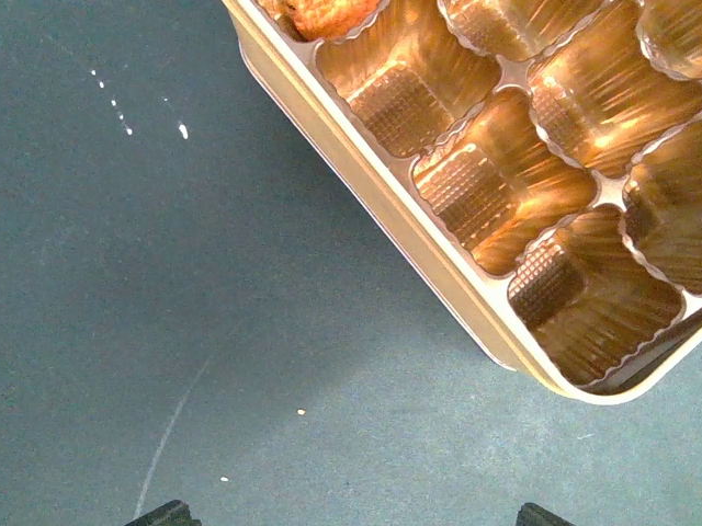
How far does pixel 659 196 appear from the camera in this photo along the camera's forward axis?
184mm

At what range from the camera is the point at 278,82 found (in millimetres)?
158

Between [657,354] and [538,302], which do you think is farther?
[538,302]

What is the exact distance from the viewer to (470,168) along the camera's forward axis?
0.181 metres

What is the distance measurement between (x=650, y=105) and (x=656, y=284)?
0.061 m

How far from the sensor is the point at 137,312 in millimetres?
178

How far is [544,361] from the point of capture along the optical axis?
5.12 inches

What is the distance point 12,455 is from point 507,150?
21.2cm

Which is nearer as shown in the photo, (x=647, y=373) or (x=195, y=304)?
(x=647, y=373)

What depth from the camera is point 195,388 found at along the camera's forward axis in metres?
0.178

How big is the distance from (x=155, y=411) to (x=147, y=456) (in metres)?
0.017

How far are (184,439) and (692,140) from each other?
0.203 m

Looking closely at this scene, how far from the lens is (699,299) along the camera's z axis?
0.450ft

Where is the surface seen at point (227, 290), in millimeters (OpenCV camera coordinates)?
(-46, 11, 180)

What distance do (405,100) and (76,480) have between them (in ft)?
0.615

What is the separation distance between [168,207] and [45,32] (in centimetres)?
8.2

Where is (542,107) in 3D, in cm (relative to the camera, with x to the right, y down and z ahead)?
(7.4, -6.0, 18.4)

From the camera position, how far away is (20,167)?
0.585 feet

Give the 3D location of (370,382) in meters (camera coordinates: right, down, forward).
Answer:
(0.007, 0.046, 0.181)

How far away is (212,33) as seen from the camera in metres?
0.183
